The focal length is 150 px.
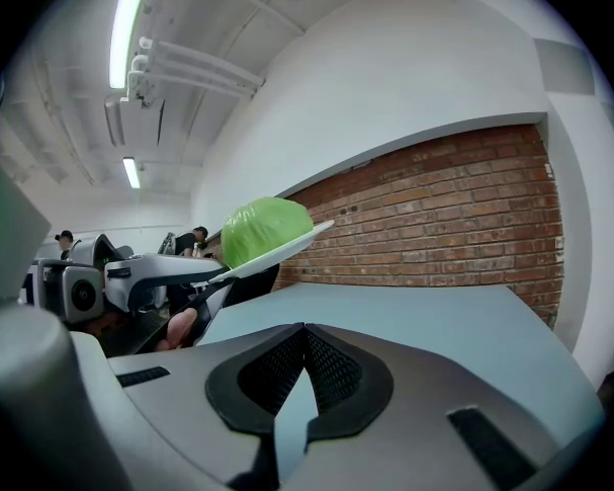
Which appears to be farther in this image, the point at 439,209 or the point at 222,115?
the point at 222,115

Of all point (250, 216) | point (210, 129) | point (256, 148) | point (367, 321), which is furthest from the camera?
point (210, 129)

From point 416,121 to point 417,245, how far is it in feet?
1.739

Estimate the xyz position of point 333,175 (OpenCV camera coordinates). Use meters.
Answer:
(0.160, -0.423, 0.873)

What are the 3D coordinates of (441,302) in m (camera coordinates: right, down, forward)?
(0.480, 0.200, 0.422)

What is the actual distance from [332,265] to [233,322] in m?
0.630

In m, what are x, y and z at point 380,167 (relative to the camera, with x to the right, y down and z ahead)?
(0.376, -0.397, 0.688)

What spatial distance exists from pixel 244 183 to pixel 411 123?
1.394 m

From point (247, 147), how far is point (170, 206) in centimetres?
375.6

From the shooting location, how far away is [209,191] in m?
2.223

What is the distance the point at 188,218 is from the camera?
3621 mm

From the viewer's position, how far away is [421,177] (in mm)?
569

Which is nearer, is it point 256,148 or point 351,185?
point 351,185

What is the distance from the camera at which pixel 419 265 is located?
23.91 inches

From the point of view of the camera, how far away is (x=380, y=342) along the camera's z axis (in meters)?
0.075

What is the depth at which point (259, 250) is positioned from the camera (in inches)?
4.62

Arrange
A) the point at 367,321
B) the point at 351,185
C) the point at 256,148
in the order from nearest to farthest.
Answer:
the point at 367,321
the point at 351,185
the point at 256,148

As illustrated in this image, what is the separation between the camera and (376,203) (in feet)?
2.385

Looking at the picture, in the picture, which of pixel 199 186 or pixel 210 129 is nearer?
pixel 210 129

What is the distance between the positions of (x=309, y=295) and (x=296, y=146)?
0.910 meters

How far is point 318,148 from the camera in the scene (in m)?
0.777

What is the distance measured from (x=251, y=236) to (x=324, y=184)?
90.9cm

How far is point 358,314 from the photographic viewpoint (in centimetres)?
49.2
